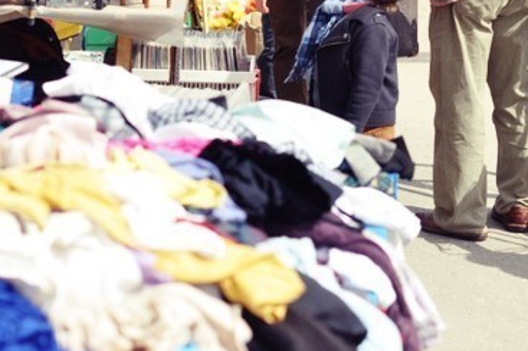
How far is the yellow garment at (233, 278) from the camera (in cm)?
506.8
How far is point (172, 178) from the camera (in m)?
5.576
